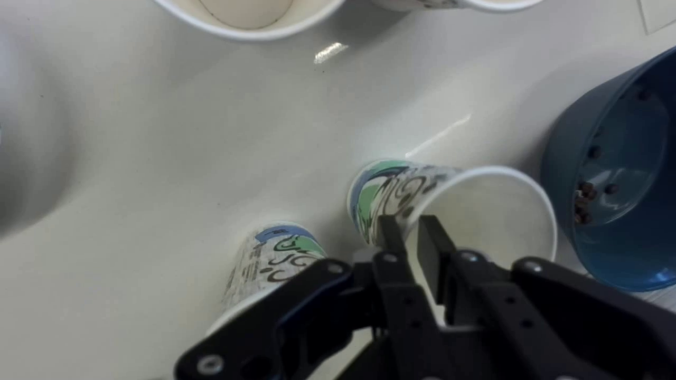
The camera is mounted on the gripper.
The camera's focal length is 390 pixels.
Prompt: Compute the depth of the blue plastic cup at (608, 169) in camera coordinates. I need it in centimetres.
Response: 32.6 centimeters

